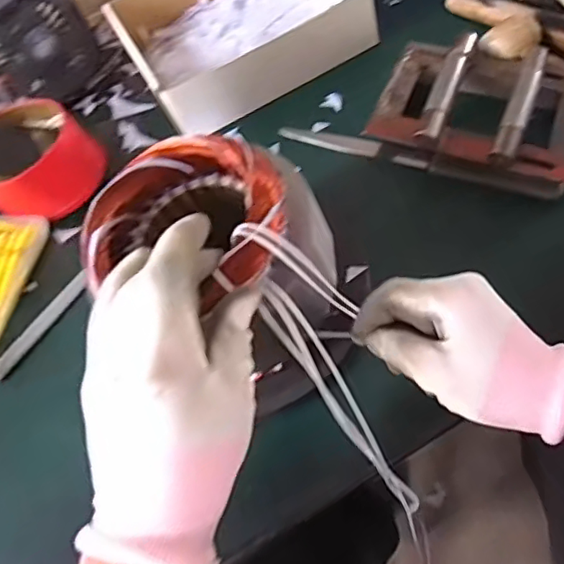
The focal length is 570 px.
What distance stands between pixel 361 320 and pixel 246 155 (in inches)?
5.09

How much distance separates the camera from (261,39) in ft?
1.913

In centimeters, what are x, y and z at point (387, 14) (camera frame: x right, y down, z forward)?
(12.4, -32.1, 62.0)

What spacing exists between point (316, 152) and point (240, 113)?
0.088 m

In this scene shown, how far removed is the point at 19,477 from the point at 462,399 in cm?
36.0

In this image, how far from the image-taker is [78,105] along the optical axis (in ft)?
2.220

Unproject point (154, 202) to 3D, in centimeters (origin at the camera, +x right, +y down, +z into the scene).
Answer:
(-8.4, -6.0, 41.5)

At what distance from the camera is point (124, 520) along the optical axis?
307mm

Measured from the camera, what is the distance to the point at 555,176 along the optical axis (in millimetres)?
442

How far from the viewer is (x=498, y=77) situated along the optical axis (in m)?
0.506

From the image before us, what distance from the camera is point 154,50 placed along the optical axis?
64.3cm

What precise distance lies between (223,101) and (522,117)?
292 millimetres

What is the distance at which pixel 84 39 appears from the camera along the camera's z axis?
2.198ft

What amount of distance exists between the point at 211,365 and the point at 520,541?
3.031 ft

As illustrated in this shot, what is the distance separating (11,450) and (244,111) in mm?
345

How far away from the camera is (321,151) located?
56.0cm

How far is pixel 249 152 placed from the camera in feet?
1.197

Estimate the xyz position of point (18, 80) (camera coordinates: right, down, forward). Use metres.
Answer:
(-0.271, -0.219, 0.636)
